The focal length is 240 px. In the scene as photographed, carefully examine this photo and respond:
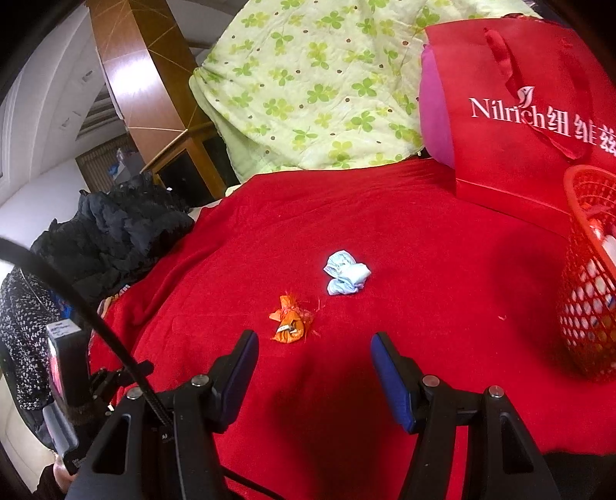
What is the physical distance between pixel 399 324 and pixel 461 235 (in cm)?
18.4

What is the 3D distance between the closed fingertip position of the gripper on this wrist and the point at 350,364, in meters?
0.127

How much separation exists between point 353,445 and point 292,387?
0.096 meters

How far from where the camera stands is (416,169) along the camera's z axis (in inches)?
22.56

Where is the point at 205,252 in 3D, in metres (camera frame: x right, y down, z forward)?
(-0.314, -0.054, 0.649)

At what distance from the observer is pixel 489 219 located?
303mm

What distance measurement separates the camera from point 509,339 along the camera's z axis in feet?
0.559

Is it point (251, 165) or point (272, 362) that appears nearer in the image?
point (272, 362)

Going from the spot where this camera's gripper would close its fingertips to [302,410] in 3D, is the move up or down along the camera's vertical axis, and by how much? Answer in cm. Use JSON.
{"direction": "down", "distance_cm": 10.6}

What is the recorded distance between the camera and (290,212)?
627mm

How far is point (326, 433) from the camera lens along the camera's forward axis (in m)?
0.185

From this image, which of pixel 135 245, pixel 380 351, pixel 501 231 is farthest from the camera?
pixel 135 245

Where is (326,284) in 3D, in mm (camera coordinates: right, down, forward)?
(21, 19, 341)

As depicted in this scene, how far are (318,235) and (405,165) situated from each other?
15.83 inches

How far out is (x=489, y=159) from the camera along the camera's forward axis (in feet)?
0.870

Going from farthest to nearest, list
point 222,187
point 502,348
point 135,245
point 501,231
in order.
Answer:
point 222,187 > point 135,245 > point 501,231 > point 502,348

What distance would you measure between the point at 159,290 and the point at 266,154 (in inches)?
30.49

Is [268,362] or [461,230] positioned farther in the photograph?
[461,230]

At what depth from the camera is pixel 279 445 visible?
189 mm

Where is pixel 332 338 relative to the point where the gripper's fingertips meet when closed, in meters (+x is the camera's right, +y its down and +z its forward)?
(0.022, 0.042, 0.138)

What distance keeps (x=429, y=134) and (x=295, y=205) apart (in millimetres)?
433

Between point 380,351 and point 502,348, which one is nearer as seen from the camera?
point 380,351

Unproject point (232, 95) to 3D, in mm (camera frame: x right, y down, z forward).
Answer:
(-373, -823, 835)

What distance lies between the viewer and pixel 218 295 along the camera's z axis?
1.487 feet

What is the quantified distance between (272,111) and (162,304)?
34.64 inches

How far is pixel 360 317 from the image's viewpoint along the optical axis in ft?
0.899

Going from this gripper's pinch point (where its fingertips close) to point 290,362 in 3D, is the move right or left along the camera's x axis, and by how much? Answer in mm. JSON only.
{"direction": "left", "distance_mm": 27}
